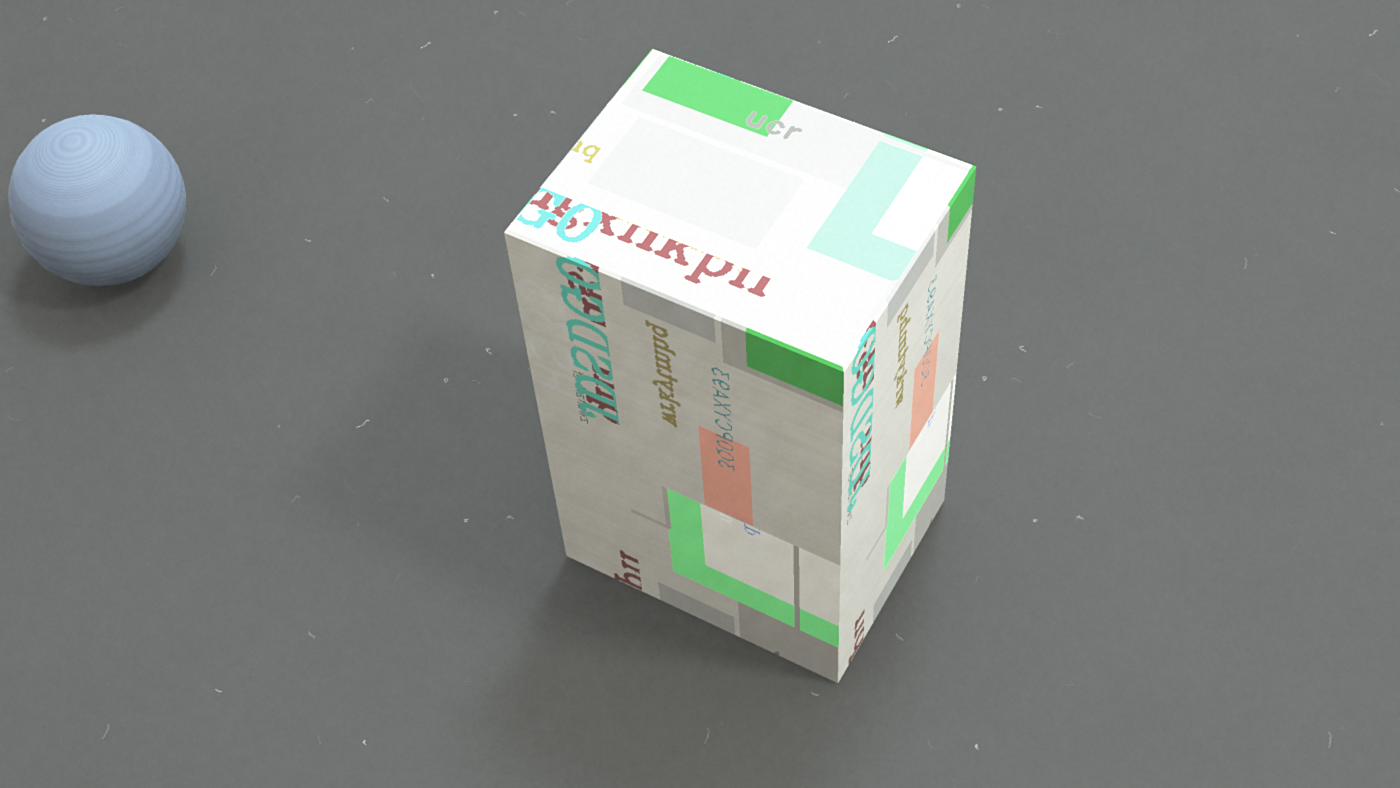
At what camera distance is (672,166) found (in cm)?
48.3

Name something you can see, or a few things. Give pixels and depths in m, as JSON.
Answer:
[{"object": "box", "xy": [745, 353], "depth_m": 0.458}]

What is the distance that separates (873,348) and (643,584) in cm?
15.0

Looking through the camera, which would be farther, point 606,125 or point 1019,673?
point 1019,673

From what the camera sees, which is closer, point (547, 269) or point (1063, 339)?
point (547, 269)

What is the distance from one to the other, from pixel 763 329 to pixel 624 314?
0.040 meters

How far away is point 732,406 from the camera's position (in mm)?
479

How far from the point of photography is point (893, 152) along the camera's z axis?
48.2 cm

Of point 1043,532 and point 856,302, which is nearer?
point 856,302

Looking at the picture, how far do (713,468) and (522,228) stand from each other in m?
0.083

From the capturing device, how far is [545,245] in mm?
469

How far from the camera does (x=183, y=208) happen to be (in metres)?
0.652

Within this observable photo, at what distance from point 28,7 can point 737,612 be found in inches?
15.46

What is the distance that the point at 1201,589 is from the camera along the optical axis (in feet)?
1.889

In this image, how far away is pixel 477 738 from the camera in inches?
21.96

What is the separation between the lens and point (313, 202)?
26.97 inches

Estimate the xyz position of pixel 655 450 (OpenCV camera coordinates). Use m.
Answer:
(-0.012, 0.015, 0.515)

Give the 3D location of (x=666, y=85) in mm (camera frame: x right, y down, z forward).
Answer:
(-9, -79, 500)
